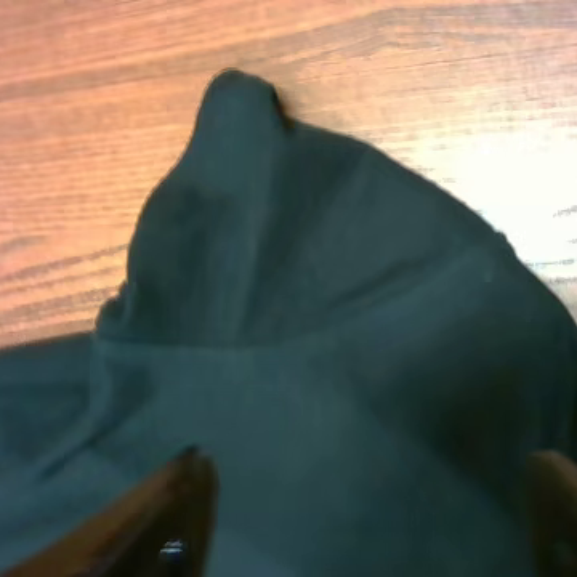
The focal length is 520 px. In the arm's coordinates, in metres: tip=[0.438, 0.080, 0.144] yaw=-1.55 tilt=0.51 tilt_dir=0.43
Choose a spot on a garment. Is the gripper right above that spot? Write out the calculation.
Garment: at (334, 338)
Going straight down, the gripper lands at: (438, 372)
Offset right in the image ≈ -0.051 m
Offset up in the image ≈ 0.014 m
Image right, in the arm's axes = (cos(yaw), sin(yaw)) = (cos(-1.55), sin(-1.55)) = (0.021, -1.000)
Image up, in the arm's axes = (-sin(yaw), cos(yaw)) = (1.000, 0.021)
Move = offset right × image right + offset up × image up = -0.051 × (0.021, -1.000) + 0.014 × (1.000, 0.021) = (0.013, 0.051) m
Goal = tip + move = (0.438, 0.080) + (0.013, 0.051) = (0.451, 0.131) m
Length of the move = √(0.013² + 0.051²) = 0.053 m
Lined up (within 0.02 m)? 0.053 ≥ 0.02, so no
